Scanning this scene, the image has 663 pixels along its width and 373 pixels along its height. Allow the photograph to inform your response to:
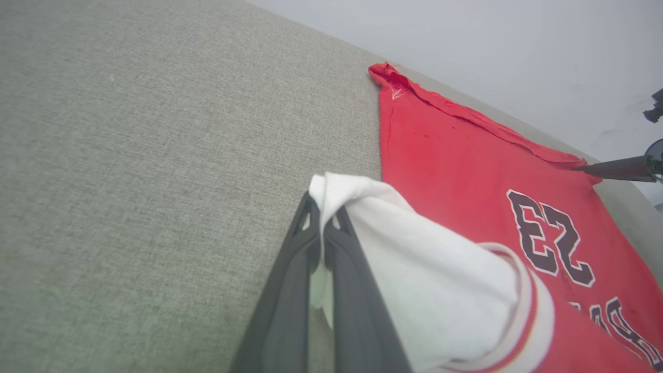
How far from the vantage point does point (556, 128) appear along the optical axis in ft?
2.13

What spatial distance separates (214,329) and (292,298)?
0.275ft

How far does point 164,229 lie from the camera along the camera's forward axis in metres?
0.13

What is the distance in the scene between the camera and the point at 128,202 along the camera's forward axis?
5.17 inches

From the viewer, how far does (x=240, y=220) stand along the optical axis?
0.15 metres

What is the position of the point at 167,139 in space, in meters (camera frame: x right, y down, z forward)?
(-0.103, -0.025, 0.159)

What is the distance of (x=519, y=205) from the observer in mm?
245

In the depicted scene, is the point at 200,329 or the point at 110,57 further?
the point at 110,57

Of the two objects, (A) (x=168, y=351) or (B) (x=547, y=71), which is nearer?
(A) (x=168, y=351)

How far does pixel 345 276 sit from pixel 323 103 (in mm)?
194

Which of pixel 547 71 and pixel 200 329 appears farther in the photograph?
pixel 547 71

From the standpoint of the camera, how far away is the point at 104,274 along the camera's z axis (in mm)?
112

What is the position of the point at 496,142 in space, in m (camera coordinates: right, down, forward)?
(0.205, -0.043, 0.309)

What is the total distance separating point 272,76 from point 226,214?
14.7cm

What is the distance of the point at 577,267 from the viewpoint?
0.22 meters

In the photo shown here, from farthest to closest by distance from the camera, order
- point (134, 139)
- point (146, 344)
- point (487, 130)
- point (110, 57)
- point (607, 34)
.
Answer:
point (607, 34)
point (487, 130)
point (110, 57)
point (134, 139)
point (146, 344)

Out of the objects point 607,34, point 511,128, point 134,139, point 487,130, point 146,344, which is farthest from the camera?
point 607,34

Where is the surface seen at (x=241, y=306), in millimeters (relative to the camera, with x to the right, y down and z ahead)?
(-44, 64, 125)

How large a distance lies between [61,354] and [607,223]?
0.49 m

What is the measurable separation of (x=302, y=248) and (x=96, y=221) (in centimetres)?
11.9

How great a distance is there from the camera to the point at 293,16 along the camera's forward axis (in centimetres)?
50.5

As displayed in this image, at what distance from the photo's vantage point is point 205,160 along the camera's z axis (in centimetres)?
16.0

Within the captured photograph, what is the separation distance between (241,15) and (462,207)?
1.058 ft
